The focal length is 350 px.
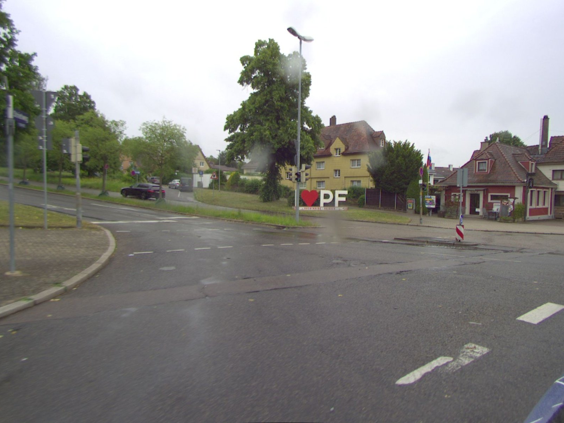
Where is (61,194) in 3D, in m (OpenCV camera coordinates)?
(-18.88, -1.43, 30.19)

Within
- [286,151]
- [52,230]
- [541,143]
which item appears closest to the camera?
[52,230]

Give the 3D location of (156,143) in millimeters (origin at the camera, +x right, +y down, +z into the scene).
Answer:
(-8474, -4422, 23641)

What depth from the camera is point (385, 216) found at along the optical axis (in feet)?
88.3

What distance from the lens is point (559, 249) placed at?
13031mm

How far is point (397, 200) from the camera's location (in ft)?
114

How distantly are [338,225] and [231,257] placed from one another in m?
12.2

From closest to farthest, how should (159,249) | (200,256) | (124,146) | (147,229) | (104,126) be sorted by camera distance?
(200,256)
(159,249)
(147,229)
(124,146)
(104,126)

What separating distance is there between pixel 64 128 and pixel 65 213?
19695mm

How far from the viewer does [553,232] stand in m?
22.4

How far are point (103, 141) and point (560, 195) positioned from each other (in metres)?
44.9

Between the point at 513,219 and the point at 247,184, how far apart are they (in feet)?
112

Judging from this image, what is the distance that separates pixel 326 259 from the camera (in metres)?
9.05

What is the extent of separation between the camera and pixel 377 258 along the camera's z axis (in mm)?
9708

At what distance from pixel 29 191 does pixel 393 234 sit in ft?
99.5

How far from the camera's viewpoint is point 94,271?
6.92 metres

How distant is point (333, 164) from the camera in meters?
47.6

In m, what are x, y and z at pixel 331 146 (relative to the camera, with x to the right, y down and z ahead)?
(6.77, -8.61, 47.71)

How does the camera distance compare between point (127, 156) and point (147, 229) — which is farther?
point (127, 156)

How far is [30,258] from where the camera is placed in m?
7.47

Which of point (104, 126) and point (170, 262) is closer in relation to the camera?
point (170, 262)

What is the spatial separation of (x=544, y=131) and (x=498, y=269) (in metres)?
41.3

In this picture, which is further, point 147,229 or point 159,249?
point 147,229
